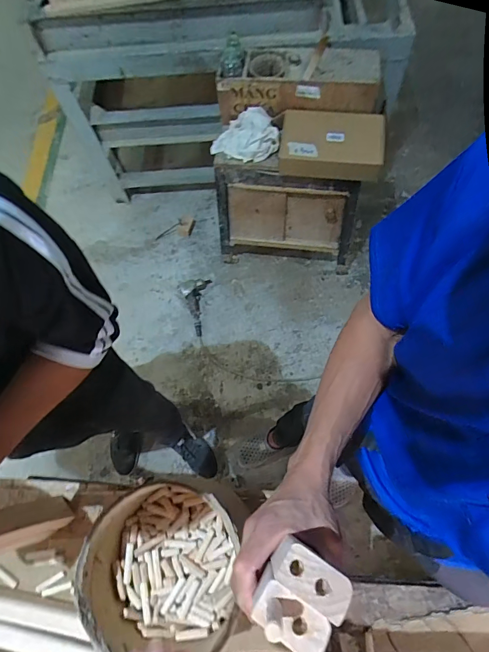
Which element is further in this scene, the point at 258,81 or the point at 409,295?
the point at 258,81

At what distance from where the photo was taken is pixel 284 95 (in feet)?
3.816

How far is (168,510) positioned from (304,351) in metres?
1.050

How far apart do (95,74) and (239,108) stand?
1.570ft

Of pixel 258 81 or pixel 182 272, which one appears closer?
pixel 258 81

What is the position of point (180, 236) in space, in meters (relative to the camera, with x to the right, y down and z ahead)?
(-0.290, -0.402, 1.724)

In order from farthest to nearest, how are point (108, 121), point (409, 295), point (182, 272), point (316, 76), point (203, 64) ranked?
point (182, 272) > point (108, 121) > point (203, 64) > point (316, 76) > point (409, 295)

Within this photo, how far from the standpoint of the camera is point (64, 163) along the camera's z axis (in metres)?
1.833

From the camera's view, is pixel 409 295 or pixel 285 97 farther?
pixel 285 97

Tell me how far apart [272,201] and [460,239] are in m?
1.099

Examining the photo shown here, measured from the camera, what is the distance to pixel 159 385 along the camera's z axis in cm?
151.1

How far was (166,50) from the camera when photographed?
1203 mm

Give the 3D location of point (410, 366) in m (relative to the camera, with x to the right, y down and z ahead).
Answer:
(0.158, 0.038, 0.362)

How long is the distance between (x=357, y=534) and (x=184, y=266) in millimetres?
1234

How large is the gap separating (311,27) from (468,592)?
1.475m

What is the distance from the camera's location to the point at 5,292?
15.23 inches

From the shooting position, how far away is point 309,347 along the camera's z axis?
1.543 meters

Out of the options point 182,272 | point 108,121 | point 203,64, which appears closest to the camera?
point 203,64

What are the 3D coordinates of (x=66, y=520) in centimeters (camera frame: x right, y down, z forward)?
(-30.0, 32.8, 64.4)

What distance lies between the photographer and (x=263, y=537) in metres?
0.341

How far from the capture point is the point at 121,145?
1.506 metres

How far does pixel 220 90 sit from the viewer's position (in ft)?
3.844

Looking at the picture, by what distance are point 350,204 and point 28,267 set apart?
1.136 m
